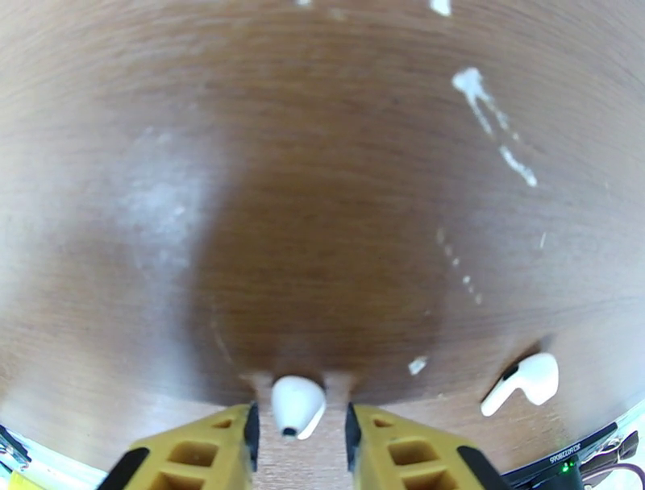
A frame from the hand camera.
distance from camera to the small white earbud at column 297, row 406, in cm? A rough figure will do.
Around 8 cm
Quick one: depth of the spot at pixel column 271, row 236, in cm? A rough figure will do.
Around 6 cm
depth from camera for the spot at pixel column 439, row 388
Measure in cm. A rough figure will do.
Around 9 cm
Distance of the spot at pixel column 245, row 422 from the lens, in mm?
Around 75 mm
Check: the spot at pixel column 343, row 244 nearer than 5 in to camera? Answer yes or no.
Yes
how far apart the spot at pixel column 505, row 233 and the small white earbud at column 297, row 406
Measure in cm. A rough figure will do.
Around 6 cm
